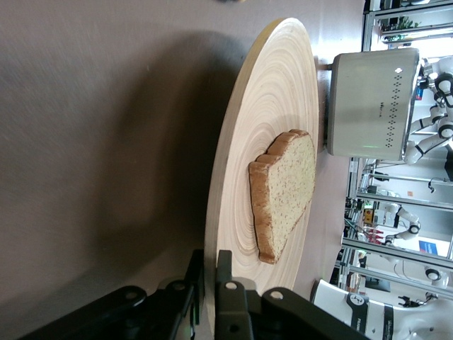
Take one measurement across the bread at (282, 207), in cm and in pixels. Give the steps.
True size ≈ 12.5 cm
Edge pixels: (282, 132), (282, 253)
Size in pixels = 253 - 132 = 121 px
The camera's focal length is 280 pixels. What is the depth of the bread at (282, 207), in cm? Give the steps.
Depth = focal length * true size / size in pixels = 280 * 12.5 / 121 = 28.9 cm
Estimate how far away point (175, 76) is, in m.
0.189
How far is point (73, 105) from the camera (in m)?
0.131
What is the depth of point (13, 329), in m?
0.119
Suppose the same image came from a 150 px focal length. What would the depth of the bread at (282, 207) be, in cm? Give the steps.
Depth = focal length * true size / size in pixels = 150 * 12.5 / 121 = 15.5 cm
